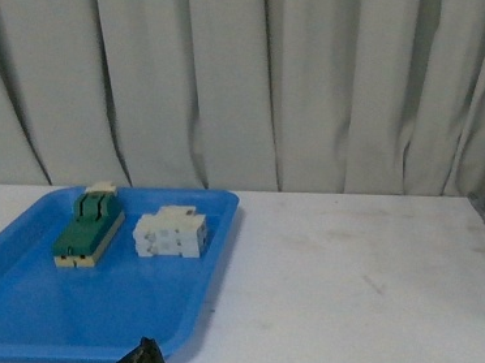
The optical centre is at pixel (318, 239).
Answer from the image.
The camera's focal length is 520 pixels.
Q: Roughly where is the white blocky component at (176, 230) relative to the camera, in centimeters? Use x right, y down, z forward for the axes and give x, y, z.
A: (-16.3, -1.0, 59.7)
